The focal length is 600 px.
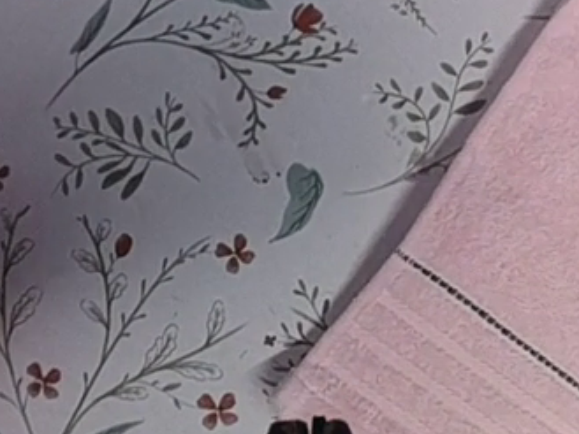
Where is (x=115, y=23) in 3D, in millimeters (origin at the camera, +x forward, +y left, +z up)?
(207, 65, 70)

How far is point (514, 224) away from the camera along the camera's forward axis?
206 millimetres

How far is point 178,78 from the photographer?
0.206 meters

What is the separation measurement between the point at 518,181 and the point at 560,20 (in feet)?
0.222

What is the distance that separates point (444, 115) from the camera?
8.24 inches

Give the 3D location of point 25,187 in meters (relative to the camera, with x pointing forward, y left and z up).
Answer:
(0.201, 0.094, 0.009)

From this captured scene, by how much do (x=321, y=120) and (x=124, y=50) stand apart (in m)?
0.076

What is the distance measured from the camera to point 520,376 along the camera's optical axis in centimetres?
20.3

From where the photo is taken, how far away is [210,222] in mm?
203

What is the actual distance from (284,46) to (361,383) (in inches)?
4.80

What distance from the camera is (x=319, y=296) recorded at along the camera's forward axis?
0.665 feet

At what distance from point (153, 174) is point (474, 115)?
0.117 m

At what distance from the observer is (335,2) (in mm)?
210

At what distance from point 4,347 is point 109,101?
3.82 inches

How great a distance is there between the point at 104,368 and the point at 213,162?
0.081 m

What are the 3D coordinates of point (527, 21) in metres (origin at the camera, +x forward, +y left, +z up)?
(0.213, -0.094, 0.075)

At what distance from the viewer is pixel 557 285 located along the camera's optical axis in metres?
0.205

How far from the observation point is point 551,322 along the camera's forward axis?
204 mm
